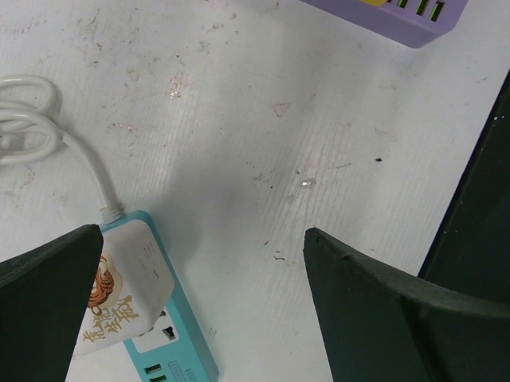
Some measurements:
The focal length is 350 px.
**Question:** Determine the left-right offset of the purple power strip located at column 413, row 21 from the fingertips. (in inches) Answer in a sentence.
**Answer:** For the fingers to line up with the purple power strip located at column 413, row 21, the hand should shift 5.0 in to the right.

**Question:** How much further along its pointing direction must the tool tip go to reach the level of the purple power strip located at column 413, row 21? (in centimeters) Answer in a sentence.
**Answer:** The gripper's remaining advance to be level with the purple power strip located at column 413, row 21 is 13.8 cm.

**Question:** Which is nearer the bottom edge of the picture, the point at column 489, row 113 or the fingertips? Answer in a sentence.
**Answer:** The fingertips are nearer the bottom of the picture than the point at column 489, row 113.

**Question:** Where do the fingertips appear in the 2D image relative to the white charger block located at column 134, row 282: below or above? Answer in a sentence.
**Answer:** The fingertips appear above the white charger block located at column 134, row 282 in the 2D image.

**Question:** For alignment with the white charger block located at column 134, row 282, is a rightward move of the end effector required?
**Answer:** no

